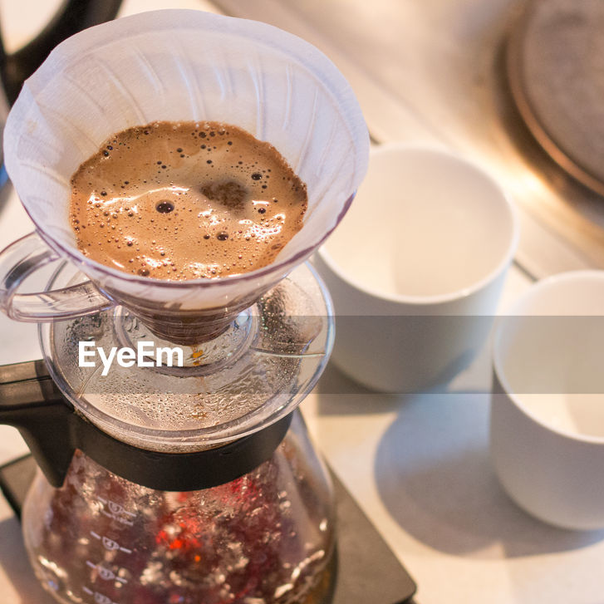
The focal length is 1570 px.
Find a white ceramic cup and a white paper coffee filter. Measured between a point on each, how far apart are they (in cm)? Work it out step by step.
White ceramic cup: at (592, 396), depth ≈ 70.0 cm
White paper coffee filter: at (186, 90), depth ≈ 49.2 cm
Offset in the image plane ≈ 20.5 cm
Depth offset = 70.0 - 49.2 = 20.8 cm
Distance = √(offset in the image plane² + depth offset²) = √(20.5² + 20.8²) = 29.2 cm
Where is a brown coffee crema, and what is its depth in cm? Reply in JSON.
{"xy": [186, 202], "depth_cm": 48.8}
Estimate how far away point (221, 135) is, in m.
0.497
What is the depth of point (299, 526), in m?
0.597
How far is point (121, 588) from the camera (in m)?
0.585
